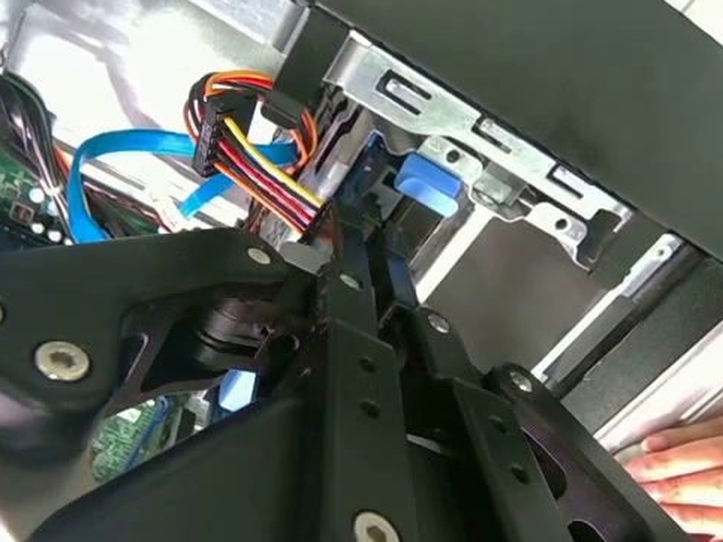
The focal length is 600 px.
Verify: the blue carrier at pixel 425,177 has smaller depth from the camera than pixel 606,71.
No
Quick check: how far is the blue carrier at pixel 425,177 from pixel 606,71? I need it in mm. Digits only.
46
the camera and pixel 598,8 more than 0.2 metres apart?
No
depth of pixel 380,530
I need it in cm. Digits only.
6.6
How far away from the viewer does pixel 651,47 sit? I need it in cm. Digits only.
12.7
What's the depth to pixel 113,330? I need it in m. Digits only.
0.078
